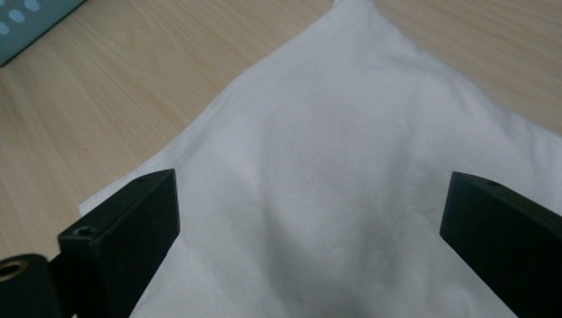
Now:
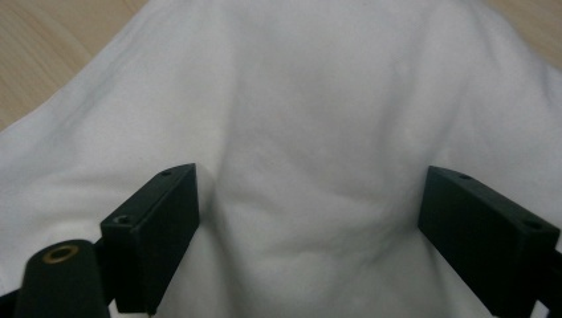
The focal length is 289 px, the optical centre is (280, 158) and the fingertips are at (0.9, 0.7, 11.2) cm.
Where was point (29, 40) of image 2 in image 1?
[149, 109]
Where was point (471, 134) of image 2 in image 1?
[461, 161]
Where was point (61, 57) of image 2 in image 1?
[169, 120]
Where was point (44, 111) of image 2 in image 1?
[163, 154]
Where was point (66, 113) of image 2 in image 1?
[178, 154]
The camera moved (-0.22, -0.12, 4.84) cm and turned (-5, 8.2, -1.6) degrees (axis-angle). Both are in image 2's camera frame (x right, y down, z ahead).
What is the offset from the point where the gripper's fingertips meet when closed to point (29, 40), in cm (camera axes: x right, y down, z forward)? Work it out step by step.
Match in image 1: (149, 109)
Lens distortion: small
Without the rotation = (149, 109) rotated by (5, -8.2, 1.6) degrees = (94, 73)
Shift in x = 94 − 29 = 65 px
Pixels from centre = 94 − 280 = -186 px
Depth = (focal length × move right − pixels from centre × move ahead) / shift = (289 × (-0.22) − (-186) × 4.84) / 65 = (-63.58 − (-900.24)) / 65 = 836.66 / 65 = 12.9 cm
Right of the camera = (x − centre x) × depth / focal length = (29 − 280) × 12.9 / 289 = -11.2 cm
Down from the camera = (y − centre y) × depth / focal length = (40 − 158) × 12.9 / 289 = -5.3 cm
Offset = (right, down, depth) − fingertips = (-11.2, -5.3, 12.9) − (0.9, 0.7, 11.2) = (-12.1, -6.0, 1.7) cm
If I closed now, would that point be between the fingertips? no
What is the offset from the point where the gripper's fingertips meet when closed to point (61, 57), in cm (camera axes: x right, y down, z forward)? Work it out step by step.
Match in image 1: (169, 120)
Lens distortion: small
Without the rotation = (169, 120) rotated by (5, -8.2, 1.6) degrees = (118, 86)
Shift in x = 118 − 61 = 57 px
Pixels from centre = 118 − 280 = -162 px
Depth = (focal length × move right − pixels from centre × move ahead) / shift = (289 × (-0.22) − (-162) × 4.84) / 57 = (-63.58 − (-784.08)) / 57 = 720.5 / 57 = 12.6 cm
Right of the camera ≈ -9.7 cm
Down from the camera ≈ -4.5 cm
Offset = (right, down, depth) − fingertips = (-9.7, -4.5, 12.6) − (0.9, 0.7, 11.2) = (-10.6, -5.2, 1.4) cm
If I closed now, would that point be between the fingertips? no
